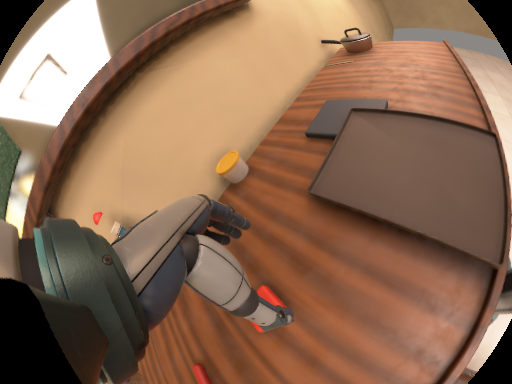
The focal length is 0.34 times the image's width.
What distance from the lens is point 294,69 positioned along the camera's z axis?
0.54 meters

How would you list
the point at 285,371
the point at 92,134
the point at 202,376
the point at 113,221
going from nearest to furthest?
the point at 285,371 < the point at 202,376 < the point at 92,134 < the point at 113,221

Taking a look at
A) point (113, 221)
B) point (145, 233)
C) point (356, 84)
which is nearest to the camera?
point (145, 233)

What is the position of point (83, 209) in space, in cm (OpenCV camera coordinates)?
(-42.5, 4.3, 27.0)

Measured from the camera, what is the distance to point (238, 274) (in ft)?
0.27

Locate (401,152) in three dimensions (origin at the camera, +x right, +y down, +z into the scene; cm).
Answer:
(22.3, -6.0, 19.2)

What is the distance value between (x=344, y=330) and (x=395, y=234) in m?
0.14

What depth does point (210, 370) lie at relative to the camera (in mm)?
182

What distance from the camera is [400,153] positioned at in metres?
0.19

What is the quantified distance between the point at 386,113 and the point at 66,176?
70.8 cm

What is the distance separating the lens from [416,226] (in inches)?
5.43

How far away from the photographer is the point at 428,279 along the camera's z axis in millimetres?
108

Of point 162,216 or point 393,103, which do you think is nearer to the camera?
point 162,216

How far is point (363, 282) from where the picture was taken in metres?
0.16

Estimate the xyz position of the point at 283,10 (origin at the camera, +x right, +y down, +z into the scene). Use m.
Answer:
(0.113, -0.746, 0.416)

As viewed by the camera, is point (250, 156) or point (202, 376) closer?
point (202, 376)

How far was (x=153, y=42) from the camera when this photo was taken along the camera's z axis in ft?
0.73

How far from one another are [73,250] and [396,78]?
603mm

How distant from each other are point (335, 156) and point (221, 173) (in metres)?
0.26

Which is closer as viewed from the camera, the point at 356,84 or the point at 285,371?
the point at 285,371

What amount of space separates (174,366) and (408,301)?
464mm

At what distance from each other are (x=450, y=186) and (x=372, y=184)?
123 mm

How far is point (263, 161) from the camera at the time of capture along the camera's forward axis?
42.7cm
